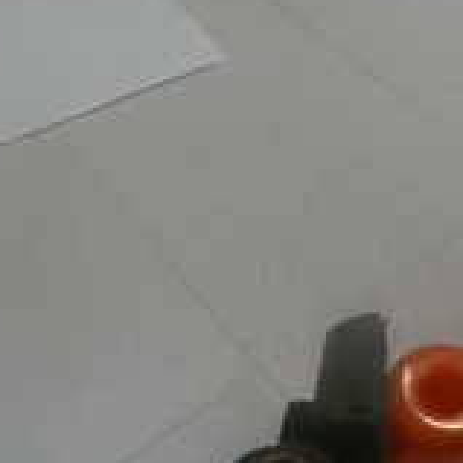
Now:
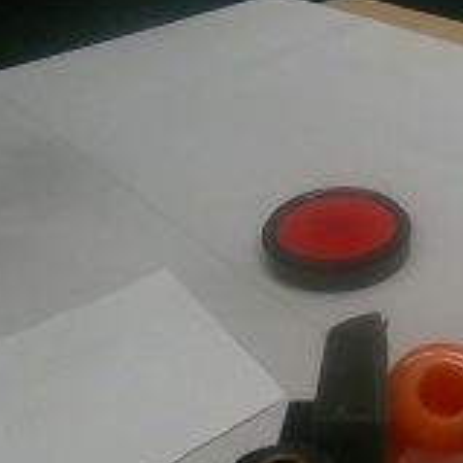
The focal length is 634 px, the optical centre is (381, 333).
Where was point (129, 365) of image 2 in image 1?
[48, 15]
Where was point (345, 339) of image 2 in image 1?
on the gripper
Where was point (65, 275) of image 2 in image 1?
out of view
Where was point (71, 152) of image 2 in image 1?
out of view
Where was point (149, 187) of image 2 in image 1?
out of view
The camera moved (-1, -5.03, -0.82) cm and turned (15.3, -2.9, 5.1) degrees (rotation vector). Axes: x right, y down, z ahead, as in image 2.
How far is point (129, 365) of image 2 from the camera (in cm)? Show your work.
Same point in image 1: (48, 15)
Lens distortion: small
Without the rotation = (48, 15) rotated by (-15.3, 2.9, -5.1) degrees = (96, 236)
Disparity in y = 236 - 365 = -129 px
Pixels from centre = 236 - 333 = -97 px
Depth = (focal length * move down - pixels from centre * move ahead) / disparity = (634 * (-5.03) - (-97) * (-0.82)) / (-129) = (-3189.02 - 79.54) / (-129) = -3268.56 / (-129) = 25.3 cm
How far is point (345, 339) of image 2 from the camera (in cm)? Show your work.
Same point in image 1: it moves with the camera, so can't triangulate
Depth by eye: about 9.8 cm
